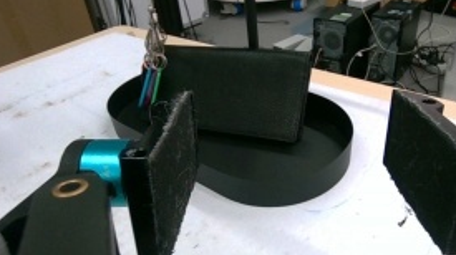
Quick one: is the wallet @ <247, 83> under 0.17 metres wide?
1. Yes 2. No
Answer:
1. Yes
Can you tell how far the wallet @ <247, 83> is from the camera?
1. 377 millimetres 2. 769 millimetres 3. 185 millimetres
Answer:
1. 377 millimetres
